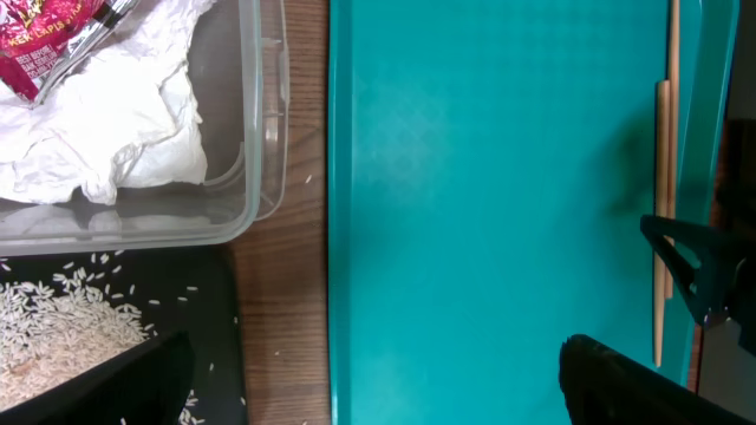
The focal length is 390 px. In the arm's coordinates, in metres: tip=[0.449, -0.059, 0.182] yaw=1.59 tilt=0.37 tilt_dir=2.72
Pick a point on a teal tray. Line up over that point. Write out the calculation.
Teal tray: pixel (491, 98)
Going straight down, the gripper lands at: (335, 230)
Offset right in the picture ≈ 0.114 m
Offset up in the picture ≈ 0.095 m
Picture right, in the arm's axes = (cos(yaw), sin(yaw)) = (cos(1.59), sin(1.59)) = (-0.019, 1.000)
Picture up, in the arm's axes = (-sin(yaw), cos(yaw)) = (-1.000, -0.019)
Move = offset right × picture right + offset up × picture up = 0.114 × (-0.019, 1.000) + 0.095 × (-1.000, -0.019) = (-0.097, 0.112) m
Target = tip + move = (0.449, -0.059) + (-0.097, 0.112) = (0.352, 0.053) m
Distance to move = √((-0.097)² + 0.112²) = 0.148 m
Lined up to begin with (within 0.02 m)? 0.148 ≥ 0.02, so no
